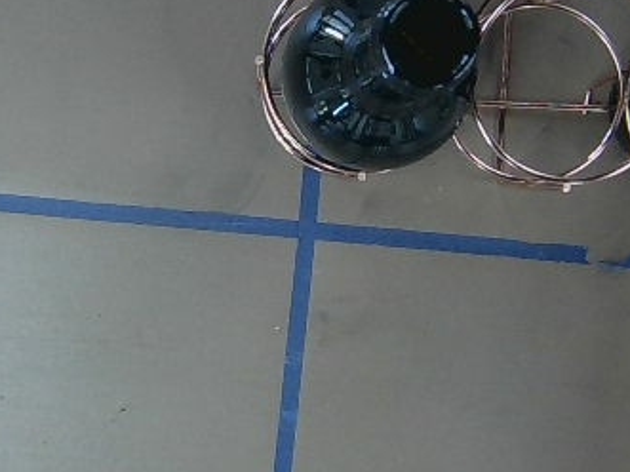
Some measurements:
Operator: What's the range from the camera to pixel (421, 436)?
Options: 0.494 meters | 0.950 meters
Robot: 0.494 meters
Operator: Camera-to-pixel (495, 200) range?
Options: 2.184 meters | 0.487 meters | 1.031 meters
Robot: 0.487 meters
Operator: In this image, is pixel (120, 126) over 1 meter away from the camera?
Options: No | Yes
Robot: No
Operator: Find out if pixel (265, 463) is farther than 0.35 meters from the camera
Options: Yes | No
Robot: Yes
